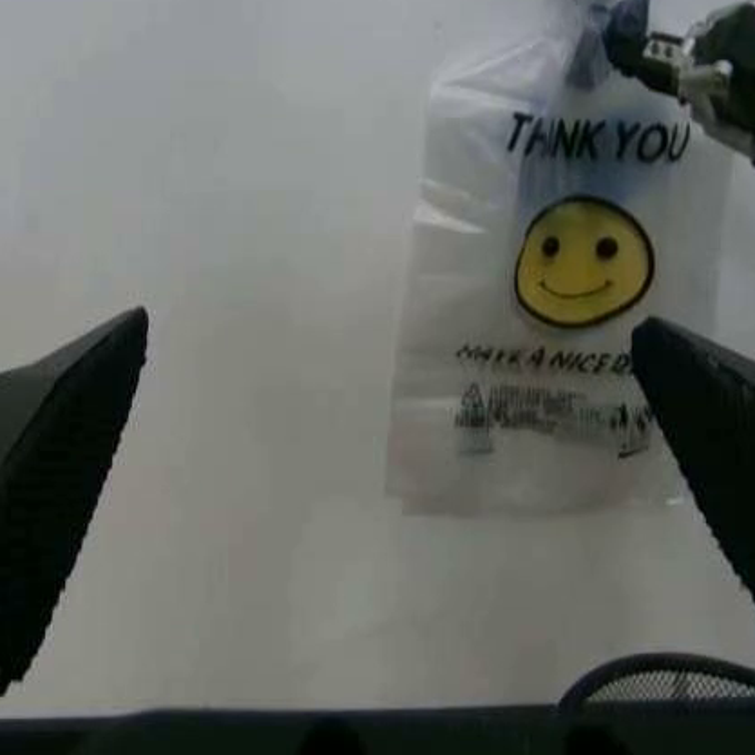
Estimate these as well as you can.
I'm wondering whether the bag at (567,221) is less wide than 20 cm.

no

